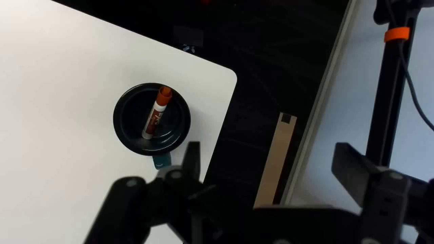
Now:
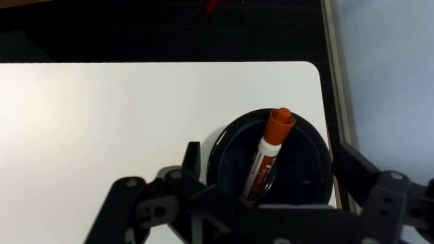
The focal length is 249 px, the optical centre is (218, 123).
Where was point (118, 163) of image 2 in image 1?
[85, 82]
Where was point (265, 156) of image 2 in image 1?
[155, 110]
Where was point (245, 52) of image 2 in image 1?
[252, 41]
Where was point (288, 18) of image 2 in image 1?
[304, 27]
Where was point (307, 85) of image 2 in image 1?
[225, 85]
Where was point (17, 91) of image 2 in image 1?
[42, 17]
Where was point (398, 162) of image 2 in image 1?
[327, 182]
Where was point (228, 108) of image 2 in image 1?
[165, 78]
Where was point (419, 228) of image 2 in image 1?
on the gripper
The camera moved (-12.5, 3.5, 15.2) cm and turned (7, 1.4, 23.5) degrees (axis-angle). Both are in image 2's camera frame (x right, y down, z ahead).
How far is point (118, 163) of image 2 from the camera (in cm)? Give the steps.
Same point in image 1: (85, 82)
Lens distortion: small
With the camera's turn undone = (85, 82) rotated by (-7, -1.4, -23.5) degrees = (78, 170)
Shift in x = 78 − 118 = -40 px
Pixels from centre = 78 − 218 = -140 px
Depth = (focal length × move right − pixels from centre × move ahead) ÷ shift = (249 × (-12.5) − (-140) × 15.2) ÷ (-40) = (-3112.5 − (-2128)) ÷ (-40) = -984.5 ÷ (-40) = 24.6 cm
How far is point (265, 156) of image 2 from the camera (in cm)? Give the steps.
Same point in image 1: (155, 110)
Lens distortion: small
With the camera's turn undone = (155, 110) rotated by (-7, -1.4, -23.5) degrees = (154, 167)
Shift in x = 154 − 265 = -111 px
Pixels from centre = 154 − 218 = -64 px
Depth = (focal length × move right − pixels from centre × move ahead) ÷ shift = (249 × (-12.5) − (-64) × 15.2) ÷ (-111) = (-3112.5 − (-972.8)) ÷ (-111) = -2139.7 ÷ (-111) = 19.3 cm
